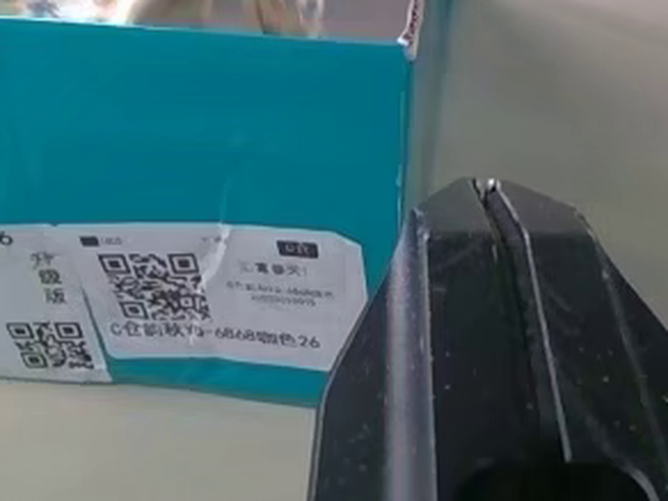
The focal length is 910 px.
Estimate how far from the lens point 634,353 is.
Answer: 0.066 metres
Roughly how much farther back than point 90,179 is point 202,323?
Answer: 0.023 metres
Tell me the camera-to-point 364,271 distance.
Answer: 0.144 metres
